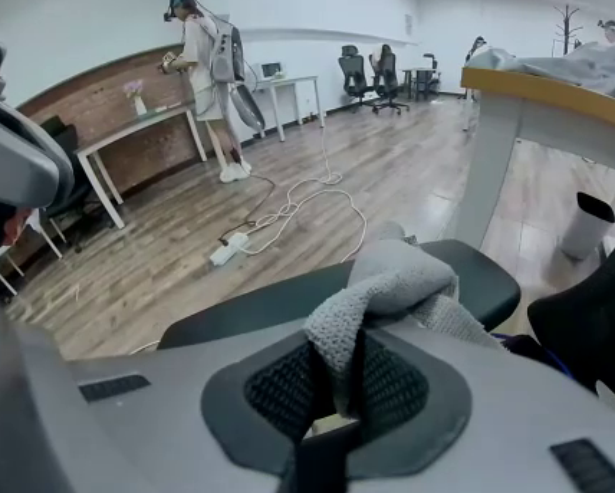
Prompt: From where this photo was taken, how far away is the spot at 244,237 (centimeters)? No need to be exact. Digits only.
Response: 122

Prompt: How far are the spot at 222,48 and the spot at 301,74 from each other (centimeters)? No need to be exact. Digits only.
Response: 202

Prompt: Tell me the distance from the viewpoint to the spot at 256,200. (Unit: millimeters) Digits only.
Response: 1550

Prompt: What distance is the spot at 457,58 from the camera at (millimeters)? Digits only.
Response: 3017

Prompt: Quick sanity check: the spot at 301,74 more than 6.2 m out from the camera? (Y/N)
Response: N

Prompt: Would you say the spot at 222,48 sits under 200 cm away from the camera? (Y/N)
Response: Y

